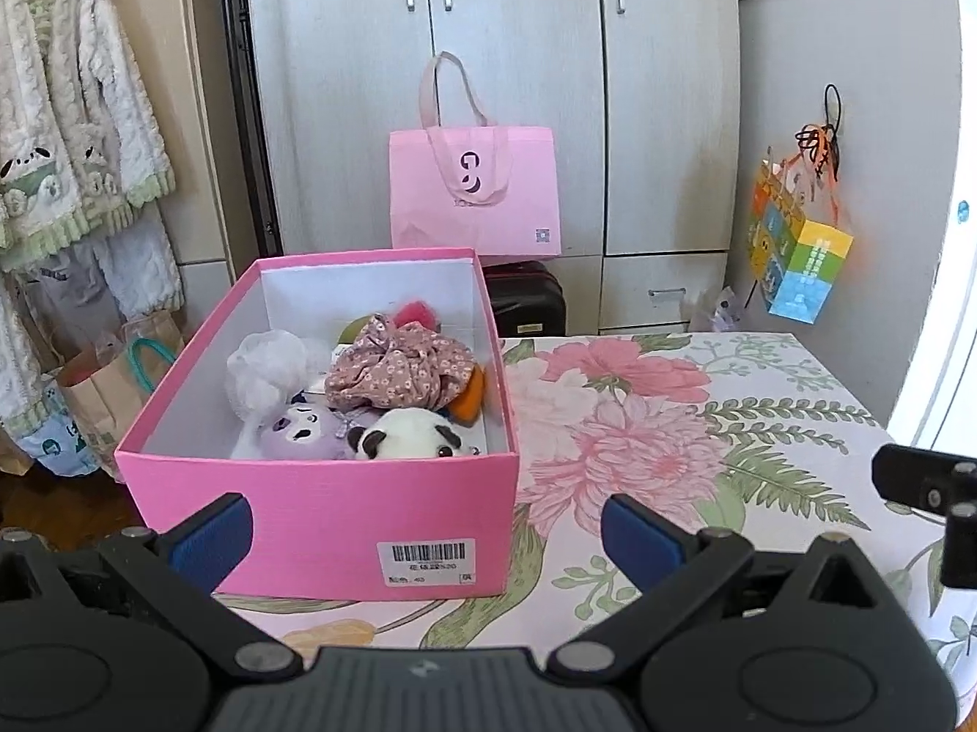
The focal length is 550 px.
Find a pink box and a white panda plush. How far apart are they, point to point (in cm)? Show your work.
Pink box: at (327, 522), depth ~ 26.3 cm
White panda plush: at (404, 432), depth ~ 32.0 cm
Gap across the image ~ 5.4 cm
Depth gap = 32.0 - 26.3 = 5.7 cm
Distance = sqrt(gap across the image**2 + depth gap**2) = sqrt(5.4**2 + 5.7**2) = 7.9 cm
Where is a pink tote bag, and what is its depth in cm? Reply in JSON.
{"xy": [473, 187], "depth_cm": 98.7}
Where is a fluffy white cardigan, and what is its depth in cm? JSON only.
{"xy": [38, 158], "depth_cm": 73.1}
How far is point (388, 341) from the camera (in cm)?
41.5
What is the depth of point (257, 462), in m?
0.246
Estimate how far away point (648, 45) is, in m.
0.938
